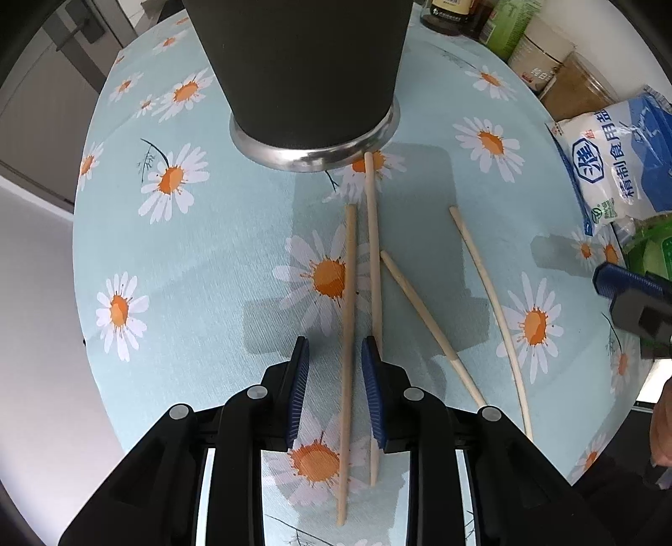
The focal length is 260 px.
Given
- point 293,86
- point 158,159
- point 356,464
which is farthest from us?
point 158,159

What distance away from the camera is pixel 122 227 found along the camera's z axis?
141mm

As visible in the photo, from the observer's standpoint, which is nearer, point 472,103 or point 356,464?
point 356,464

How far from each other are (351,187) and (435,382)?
0.392 feet

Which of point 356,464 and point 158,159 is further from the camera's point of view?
point 158,159

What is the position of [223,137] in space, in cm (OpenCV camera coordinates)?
(-8.1, -10.1, 15.0)

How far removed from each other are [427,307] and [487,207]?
0.078 m

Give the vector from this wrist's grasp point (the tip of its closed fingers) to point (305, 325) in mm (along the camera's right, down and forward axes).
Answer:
(-16, -12, 1)

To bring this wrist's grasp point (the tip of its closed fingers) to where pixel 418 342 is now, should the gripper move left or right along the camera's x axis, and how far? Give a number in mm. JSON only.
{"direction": "right", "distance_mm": 43}

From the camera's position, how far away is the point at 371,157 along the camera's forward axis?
0.143m

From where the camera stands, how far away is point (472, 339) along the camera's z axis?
0.425 feet

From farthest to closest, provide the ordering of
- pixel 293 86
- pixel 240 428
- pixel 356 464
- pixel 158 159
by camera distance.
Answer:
1. pixel 158 159
2. pixel 356 464
3. pixel 293 86
4. pixel 240 428

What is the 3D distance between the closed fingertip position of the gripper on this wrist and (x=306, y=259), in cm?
4.9

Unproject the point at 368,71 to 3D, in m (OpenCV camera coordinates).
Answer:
(0.014, -0.097, 0.090)

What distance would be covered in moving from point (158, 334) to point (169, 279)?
0.117 feet

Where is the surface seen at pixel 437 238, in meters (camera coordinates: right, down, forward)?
(0.057, -0.024, 0.138)

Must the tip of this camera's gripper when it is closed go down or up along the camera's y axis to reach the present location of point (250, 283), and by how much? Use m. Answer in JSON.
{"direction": "up", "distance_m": 0.033}

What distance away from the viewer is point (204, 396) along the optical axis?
0.411 feet

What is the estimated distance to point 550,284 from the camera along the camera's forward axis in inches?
5.26

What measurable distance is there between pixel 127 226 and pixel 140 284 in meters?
0.050

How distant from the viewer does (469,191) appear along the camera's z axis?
143 millimetres

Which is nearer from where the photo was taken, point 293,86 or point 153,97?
point 293,86

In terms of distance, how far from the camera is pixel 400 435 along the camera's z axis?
6.6cm

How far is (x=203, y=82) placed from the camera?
162mm

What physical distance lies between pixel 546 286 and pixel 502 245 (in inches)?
1.82

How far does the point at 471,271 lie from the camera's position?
5.32 inches

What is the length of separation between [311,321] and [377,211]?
0.070 m
